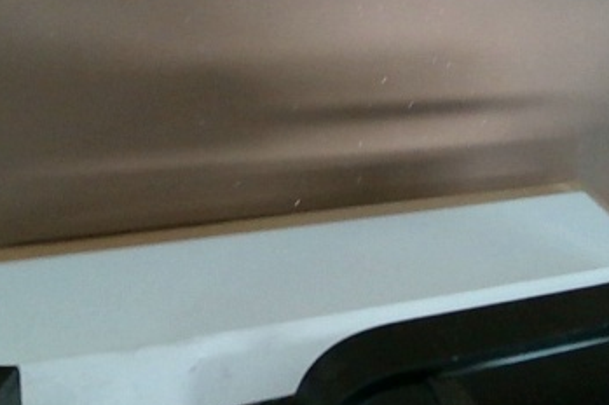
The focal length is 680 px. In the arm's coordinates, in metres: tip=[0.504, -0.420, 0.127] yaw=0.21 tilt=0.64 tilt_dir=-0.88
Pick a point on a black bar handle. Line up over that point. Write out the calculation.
Black bar handle: at (538, 337)
Spot straight below the gripper: (123, 94)
Gap right in the image ≈ 0.076 m
Gap up in the image ≈ 0.006 m (measured in the arm's xy plane; from this camera angle, the point appears below the landing spot)
Image right, in the arm's axes = (cos(yaw), sin(yaw)) = (cos(0.21), sin(0.21)) = (0.978, 0.208)
Image up, in the arm's axes = (-sin(yaw), cos(yaw)) = (-0.208, 0.978)
Move = gap right × image right + gap up × image up = 0.076 × (0.978, 0.208) + 0.006 × (-0.208, 0.978) = (0.073, 0.022) m
Goal = tip + move = (0.504, -0.420) + (0.073, 0.022) = (0.577, -0.398) m
Length of the move = √(0.073² + 0.022²) = 0.076 m
Lined up before moving (within 0.02 m)? 0.076 ≥ 0.02, so no
